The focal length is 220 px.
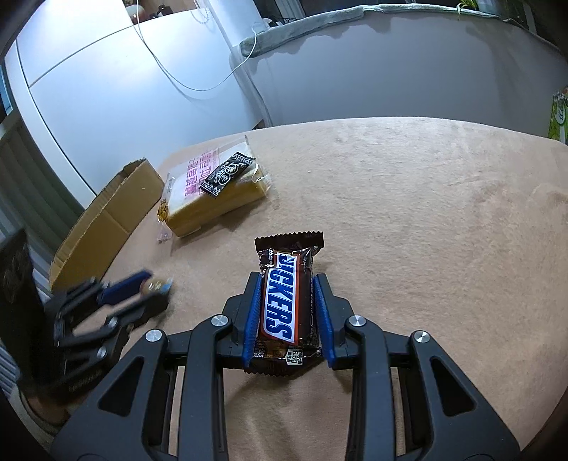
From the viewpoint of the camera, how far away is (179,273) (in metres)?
0.17

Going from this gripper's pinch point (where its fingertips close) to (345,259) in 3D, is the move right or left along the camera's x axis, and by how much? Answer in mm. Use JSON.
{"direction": "right", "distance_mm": 37}

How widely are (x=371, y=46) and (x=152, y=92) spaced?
59.7 cm

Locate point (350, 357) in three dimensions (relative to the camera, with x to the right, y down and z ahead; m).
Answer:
(0.023, 0.046, 0.063)

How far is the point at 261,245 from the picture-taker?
133 mm

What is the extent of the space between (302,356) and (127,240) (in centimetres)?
29.3

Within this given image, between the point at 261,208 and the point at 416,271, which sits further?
the point at 261,208

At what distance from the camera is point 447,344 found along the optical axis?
0.243 feet

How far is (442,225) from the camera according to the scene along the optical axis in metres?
0.12

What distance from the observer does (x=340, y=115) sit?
64.5cm

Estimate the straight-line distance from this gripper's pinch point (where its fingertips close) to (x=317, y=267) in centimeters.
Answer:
2.3

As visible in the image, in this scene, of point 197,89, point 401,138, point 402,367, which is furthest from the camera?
point 197,89

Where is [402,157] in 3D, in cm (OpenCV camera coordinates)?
(10.9, -6.2, 17.5)

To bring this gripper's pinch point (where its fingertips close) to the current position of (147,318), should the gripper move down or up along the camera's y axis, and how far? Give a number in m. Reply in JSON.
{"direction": "down", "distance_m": 0.031}

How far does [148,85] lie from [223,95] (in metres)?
0.27

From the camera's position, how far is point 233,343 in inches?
2.71

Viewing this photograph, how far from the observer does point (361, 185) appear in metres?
0.17

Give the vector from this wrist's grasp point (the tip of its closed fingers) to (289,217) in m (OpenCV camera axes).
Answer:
(0.002, -0.043, 0.046)

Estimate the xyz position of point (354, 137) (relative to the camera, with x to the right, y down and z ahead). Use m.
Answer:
(0.077, -0.097, 0.222)

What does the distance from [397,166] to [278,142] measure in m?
0.16

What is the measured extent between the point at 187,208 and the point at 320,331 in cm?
16.2

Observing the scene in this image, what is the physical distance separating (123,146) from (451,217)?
567 millimetres

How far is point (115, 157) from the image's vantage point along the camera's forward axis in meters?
0.36

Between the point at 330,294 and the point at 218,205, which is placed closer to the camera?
the point at 330,294

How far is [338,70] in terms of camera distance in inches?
20.60

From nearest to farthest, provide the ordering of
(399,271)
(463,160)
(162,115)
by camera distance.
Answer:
(399,271)
(463,160)
(162,115)

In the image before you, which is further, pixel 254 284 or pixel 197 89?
pixel 197 89
